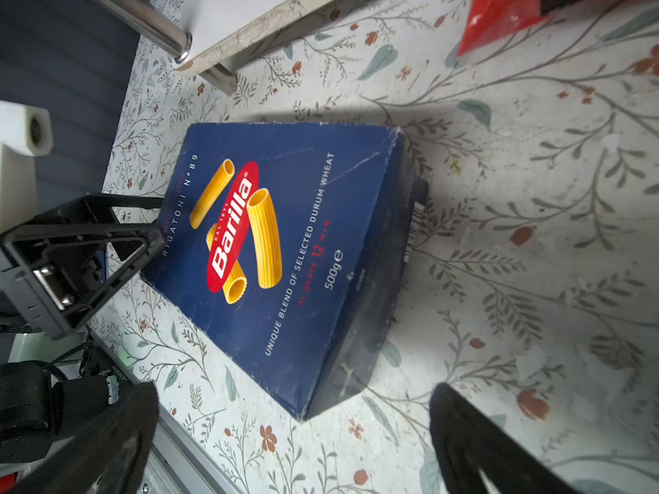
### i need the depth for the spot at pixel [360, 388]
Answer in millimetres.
180 mm

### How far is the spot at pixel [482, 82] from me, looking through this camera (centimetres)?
18.6 cm

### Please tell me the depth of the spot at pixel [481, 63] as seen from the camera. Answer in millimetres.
189 mm

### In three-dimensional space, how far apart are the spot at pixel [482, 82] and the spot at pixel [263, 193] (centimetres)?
15.3 cm

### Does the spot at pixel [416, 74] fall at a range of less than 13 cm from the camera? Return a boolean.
False

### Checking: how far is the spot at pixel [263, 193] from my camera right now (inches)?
6.7 in

